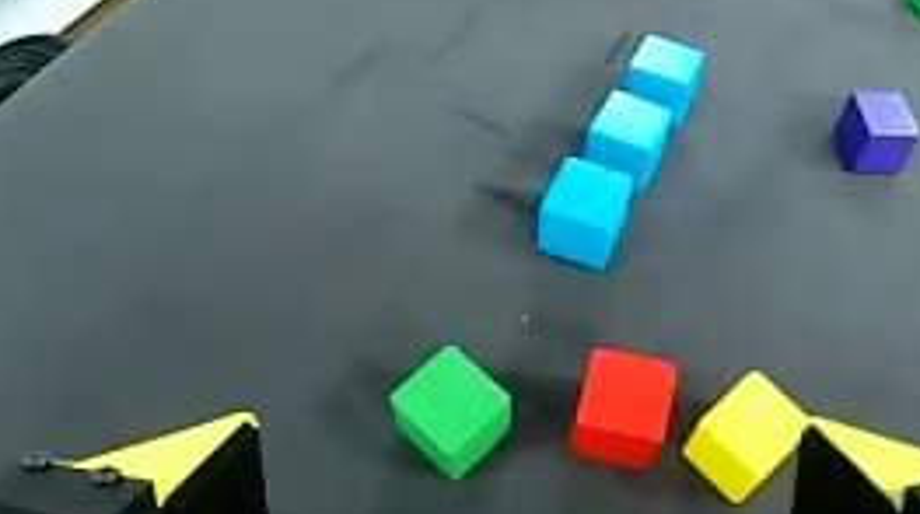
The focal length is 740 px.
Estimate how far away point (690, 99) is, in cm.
36.8
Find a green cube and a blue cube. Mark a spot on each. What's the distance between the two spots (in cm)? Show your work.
Green cube: at (449, 407), depth ≈ 23.3 cm
Blue cube: at (582, 211), depth ≈ 29.0 cm
Difference in the image plane ≈ 7.8 cm
Depth difference = 29.0 - 23.3 = 5.7 cm
Straight-line distance = sqrt(difference in the image plane^2 + depth difference^2) = sqrt(7.8^2 + 5.7^2) = 9.7 cm
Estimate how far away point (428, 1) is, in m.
0.43
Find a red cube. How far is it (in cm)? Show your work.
Position in the image: (627, 389)
Edge pixels: (582, 399), (671, 421)
Apparent size = sqrt((671 - 582)^2 + (421 - 399)^2) = 92 px
True size ≈ 3.1 cm
Depth = focal length * true size / apparent size = 740 * 3.1 / 92 = 24.9 cm
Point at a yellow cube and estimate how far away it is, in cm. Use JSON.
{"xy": [746, 438], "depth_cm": 22.5}
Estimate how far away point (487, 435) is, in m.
0.24
